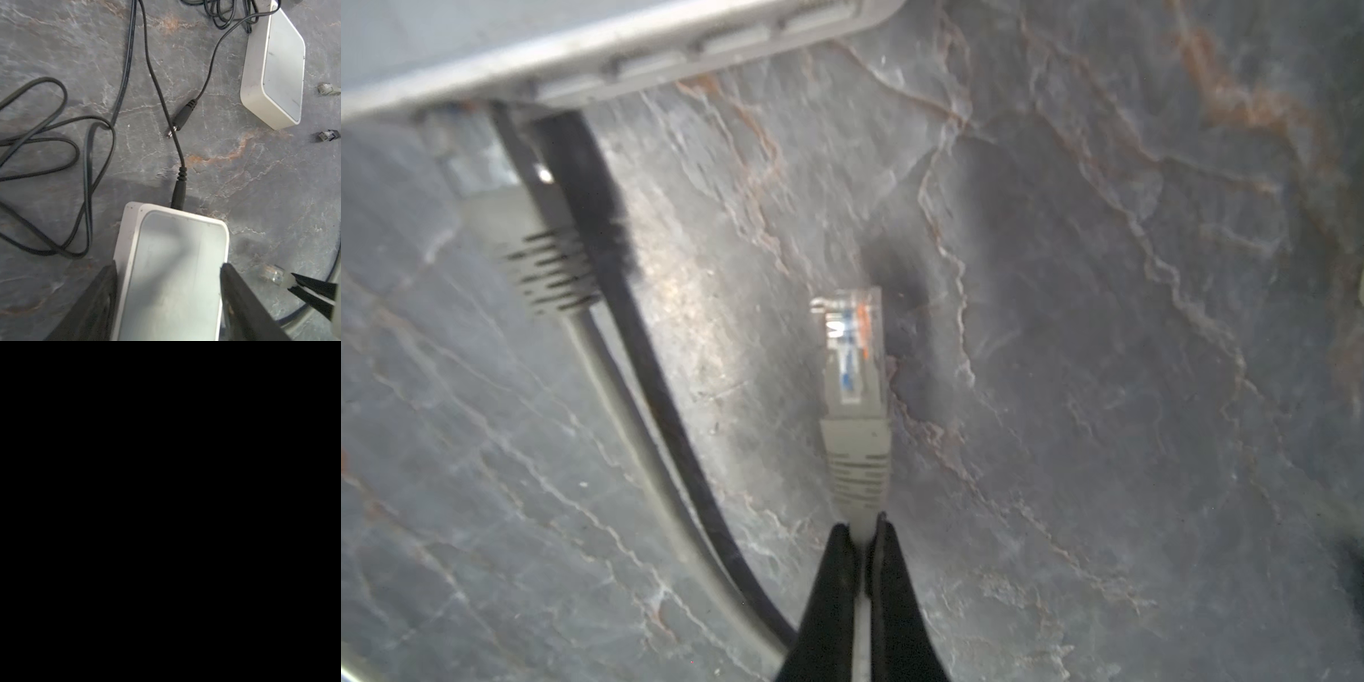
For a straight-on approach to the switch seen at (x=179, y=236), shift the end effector 10 mm right and 7 mm up.
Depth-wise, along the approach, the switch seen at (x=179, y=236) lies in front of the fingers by 19 mm.
